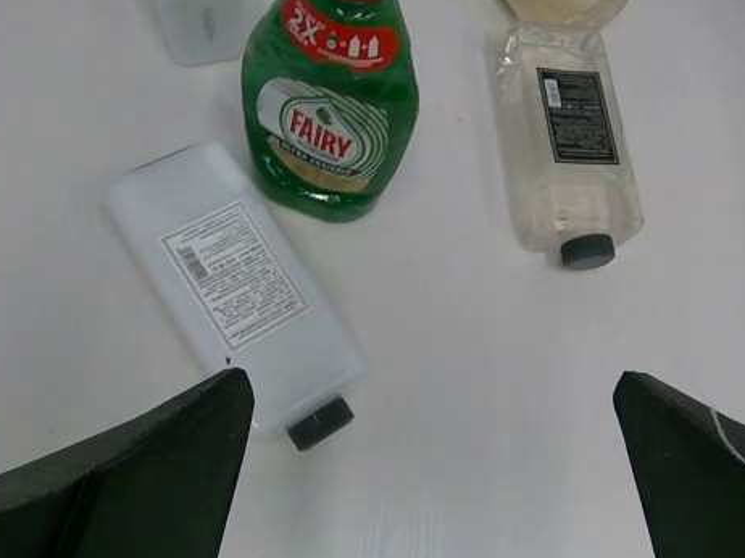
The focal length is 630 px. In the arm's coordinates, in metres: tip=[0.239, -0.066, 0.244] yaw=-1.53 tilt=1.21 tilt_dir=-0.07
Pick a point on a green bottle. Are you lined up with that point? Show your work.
Green bottle: at (328, 79)
Going straight down, the gripper lands at: (331, 469)
Offset right in the picture: about -0.027 m
Offset up in the picture: about 0.161 m
Picture right, in the arm's axes = (cos(yaw), sin(yaw)) = (cos(-1.53), sin(-1.53)) = (0.041, -0.999)
Picture up, in the arm's axes = (-sin(yaw), cos(yaw)) = (0.999, 0.041)
Move = offset right * picture right + offset up * picture up = -0.027 * (0.041, -0.999) + 0.161 * (0.999, 0.041) = (0.160, 0.034) m
New position = tip + move = (0.239, -0.066) + (0.160, 0.034) = (0.399, -0.032) m
Length of the move = sqrt(0.160^2 + 0.034^2) = 0.164 m
Lined up (within 0.02 m)? 0.164 >= 0.02, so no
